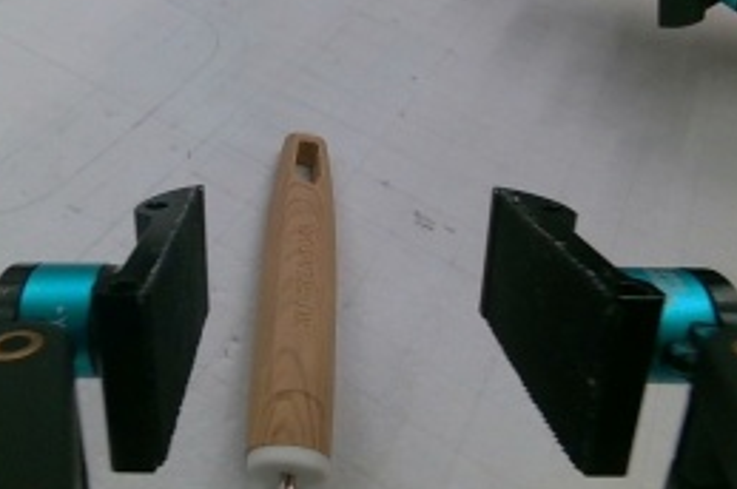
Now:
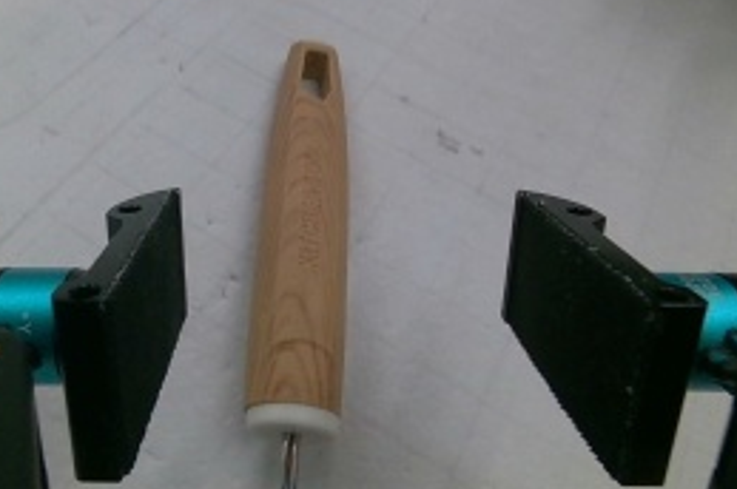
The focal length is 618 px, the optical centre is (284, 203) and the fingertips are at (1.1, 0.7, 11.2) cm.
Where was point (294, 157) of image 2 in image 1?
[289, 233]
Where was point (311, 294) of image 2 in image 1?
[305, 350]
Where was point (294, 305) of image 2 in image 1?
[290, 360]
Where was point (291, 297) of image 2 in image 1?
[287, 353]
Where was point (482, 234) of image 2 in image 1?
[455, 302]
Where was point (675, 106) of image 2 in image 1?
[623, 190]
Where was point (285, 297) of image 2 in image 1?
[283, 353]
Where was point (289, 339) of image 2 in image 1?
[286, 389]
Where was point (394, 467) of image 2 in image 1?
out of view
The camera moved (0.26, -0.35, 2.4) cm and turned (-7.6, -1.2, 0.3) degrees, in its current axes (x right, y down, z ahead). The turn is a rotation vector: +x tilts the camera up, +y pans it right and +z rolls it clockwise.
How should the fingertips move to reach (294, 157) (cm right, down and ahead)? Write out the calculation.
In image 1: (289, 233)
Lens distortion: small
Corrected for the turn = (289, 233) rotated by (7.6, 1.2, -0.3) degrees = (302, 151)
Parallax in x = 302 - 294 = 8 px, too small to triangulate
Estimated depth ≈ 16.3 cm
Right of the camera = (x - centre x) × depth / focal length = (294 - 284) × 16.3 / 618 = 0.3 cm
Down from the camera = (y - centre y) × depth / focal length = (157 - 203) × 16.3 / 618 = -1.2 cm
From the fingertips = (right, down, depth) - fingertips = (0.3, -1.2, 16.3) - (1.1, 0.7, 11.2) = (-0.8, -1.9, 5.1) cm
Is that point where the fingertips would close? no
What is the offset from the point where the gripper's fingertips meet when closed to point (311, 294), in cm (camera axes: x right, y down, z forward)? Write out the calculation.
In image 1: (305, 350)
Lens distortion: small
Corrected for the turn = (305, 350) rotated by (7.6, 1.2, -0.3) degrees = (318, 266)
Parallax in y = 266 - 294 = -28 px
Pixels from centre = 266 - 203 = 63 px
Depth = (focal length × move down - pixels from centre × move ahead) / parallax = (618 × (-0.35) - 63 × 2.4) / (-28) = (-216.3 - 151.2) / (-28) = -367.5 / (-28) = 13.1 cm
Right of the camera = (x - centre x) × depth / focal length = (311 - 284) × 13.1 / 618 = 0.6 cm
Down from the camera = (y - centre y) × depth / focal length = (294 - 203) × 13.1 / 618 = 1.9 cm
From the fingertips = (right, down, depth) - fingertips = (0.6, 1.9, 13.1) - (1.1, 0.7, 11.2) = (-0.5, 1.2, 1.9) cm
Is that point where the fingertips would close? maybe
